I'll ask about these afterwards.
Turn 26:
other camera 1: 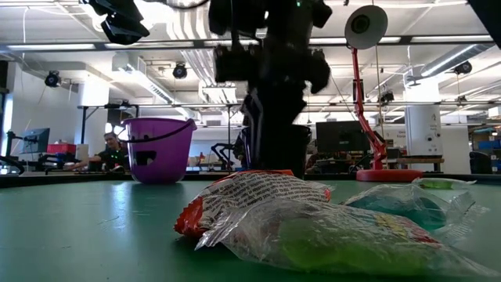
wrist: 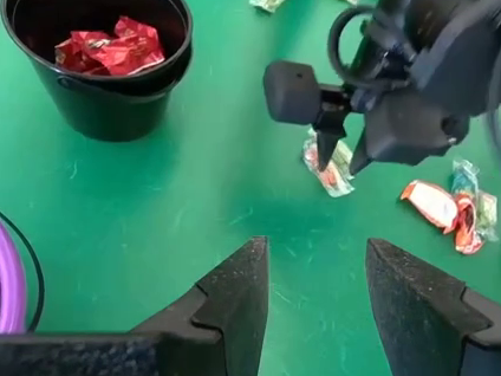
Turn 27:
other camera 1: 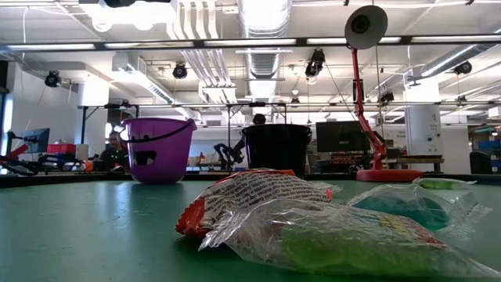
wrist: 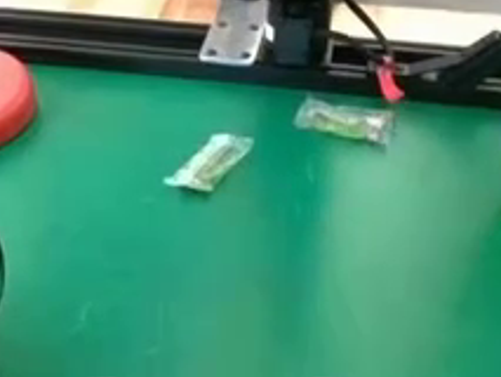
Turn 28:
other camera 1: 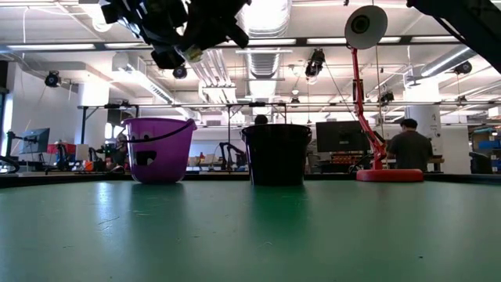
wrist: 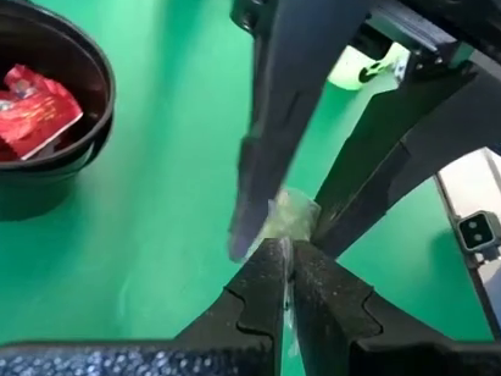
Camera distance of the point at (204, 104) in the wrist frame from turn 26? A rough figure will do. From where the picture was taken, the point at (204, 104) in the wrist frame from turn 26 is about 451 millimeters away.
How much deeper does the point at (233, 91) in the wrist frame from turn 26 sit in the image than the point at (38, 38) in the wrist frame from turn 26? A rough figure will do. From the viewpoint, the point at (233, 91) in the wrist frame from turn 26 is farther than the point at (38, 38) in the wrist frame from turn 26 by approximately 107 millimeters.
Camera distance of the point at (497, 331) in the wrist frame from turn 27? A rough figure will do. The scene depth at the point at (497, 331) in the wrist frame from turn 27 is 497 millimeters.
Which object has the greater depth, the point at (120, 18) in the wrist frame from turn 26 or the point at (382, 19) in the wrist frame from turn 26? Between the point at (120, 18) in the wrist frame from turn 26 and the point at (382, 19) in the wrist frame from turn 26, the more distant from the lens is the point at (120, 18) in the wrist frame from turn 26.
